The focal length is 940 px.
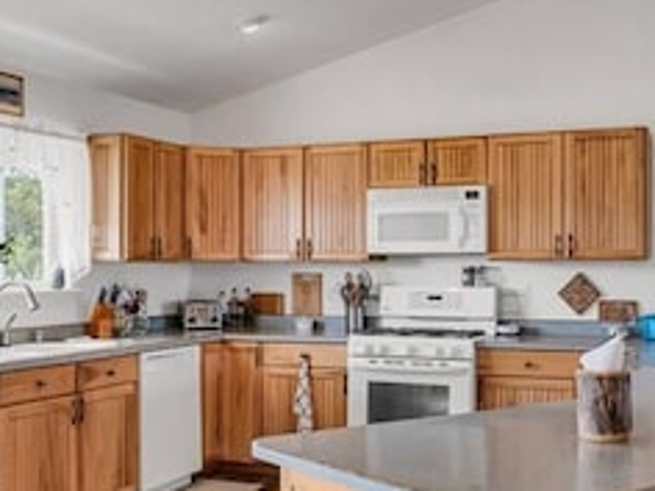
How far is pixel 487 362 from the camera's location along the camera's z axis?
5.17m

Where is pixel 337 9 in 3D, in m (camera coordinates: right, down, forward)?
(0.06, -1.30, 5.27)

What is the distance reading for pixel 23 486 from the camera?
4.18 m

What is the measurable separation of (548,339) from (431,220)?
3.20 feet

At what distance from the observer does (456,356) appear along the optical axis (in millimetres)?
5144

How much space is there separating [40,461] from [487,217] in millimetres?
2769

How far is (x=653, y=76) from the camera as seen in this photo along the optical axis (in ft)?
17.6

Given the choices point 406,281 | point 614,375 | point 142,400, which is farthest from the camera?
point 406,281

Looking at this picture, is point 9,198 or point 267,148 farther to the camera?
point 267,148

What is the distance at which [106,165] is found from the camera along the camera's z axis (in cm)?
553

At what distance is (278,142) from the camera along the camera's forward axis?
250 inches

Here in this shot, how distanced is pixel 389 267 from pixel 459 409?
48.8 inches

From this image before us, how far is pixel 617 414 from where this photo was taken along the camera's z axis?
6.51 feet

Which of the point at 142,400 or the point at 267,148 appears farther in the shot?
the point at 267,148

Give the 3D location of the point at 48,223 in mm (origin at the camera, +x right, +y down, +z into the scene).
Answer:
(-1553, -117, 5378)

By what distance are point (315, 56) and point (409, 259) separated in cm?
141

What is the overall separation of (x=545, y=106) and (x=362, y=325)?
69.0 inches

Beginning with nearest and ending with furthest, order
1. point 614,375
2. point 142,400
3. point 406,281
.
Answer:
1. point 614,375
2. point 142,400
3. point 406,281

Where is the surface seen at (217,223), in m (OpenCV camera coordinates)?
(-0.70, -0.14, 6.17)

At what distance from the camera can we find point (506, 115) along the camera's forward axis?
18.8 feet

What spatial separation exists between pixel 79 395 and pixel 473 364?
2066mm

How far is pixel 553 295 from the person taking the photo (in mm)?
5569

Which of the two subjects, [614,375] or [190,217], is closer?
[614,375]
